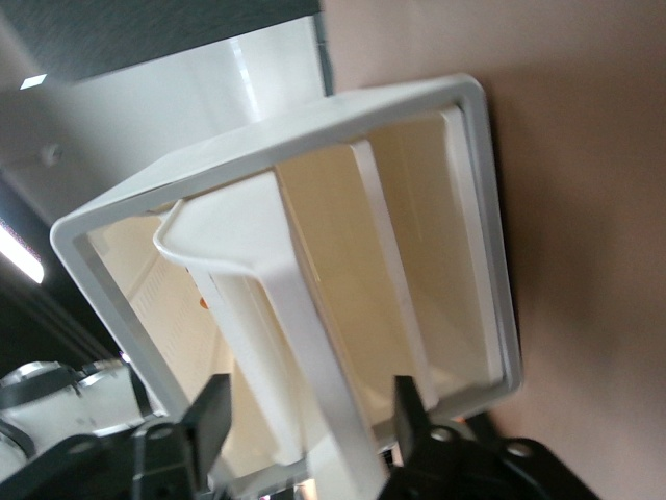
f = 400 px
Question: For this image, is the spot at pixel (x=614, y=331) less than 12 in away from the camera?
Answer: yes

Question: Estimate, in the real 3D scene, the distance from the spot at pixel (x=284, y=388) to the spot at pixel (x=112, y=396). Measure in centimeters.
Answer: Around 24.1 cm, point to point.

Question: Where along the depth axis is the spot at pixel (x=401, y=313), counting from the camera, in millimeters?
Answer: That's 333 mm.

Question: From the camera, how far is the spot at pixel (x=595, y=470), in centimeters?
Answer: I'd estimate 29.4 cm.

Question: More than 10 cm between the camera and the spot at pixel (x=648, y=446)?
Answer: yes

